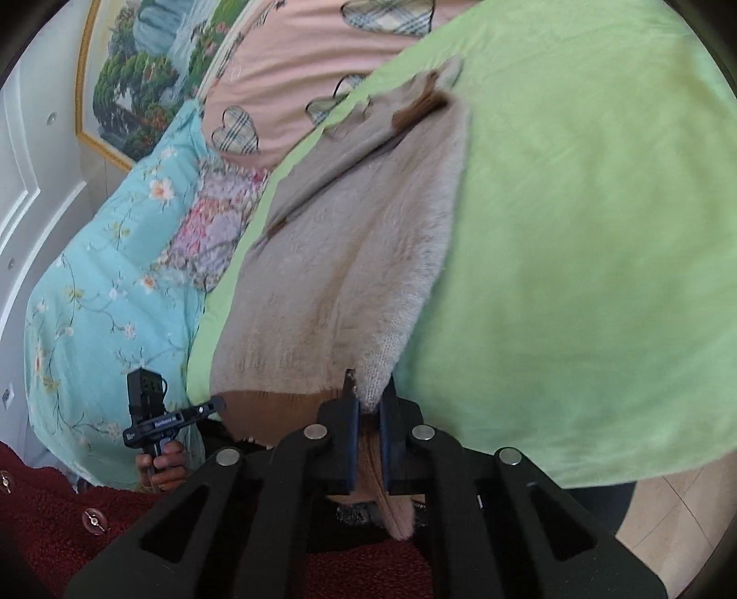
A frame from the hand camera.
[request] what depth is the spot at (173,337) at
(A) 0.578 meters
(B) 0.286 meters
[reply] A
[request] Along the viewing direction, how far away is the spot at (189,150)?
(A) 0.729 meters
(B) 0.291 meters
(C) 0.461 meters
[reply] A
[request] Estimate the depth separation of the spot at (291,308) relative to the spot at (446,462).
(A) 0.096 meters
(B) 0.030 meters
(C) 0.053 meters
(D) 0.173 meters
[reply] D
[request] Does the spot at (164,208) lie farther from the camera than the spot at (301,163)?
(A) No
(B) Yes
[reply] B
[request] Quick one: depth of the spot at (318,63)?
(A) 1.046 meters
(B) 0.482 meters
[reply] B
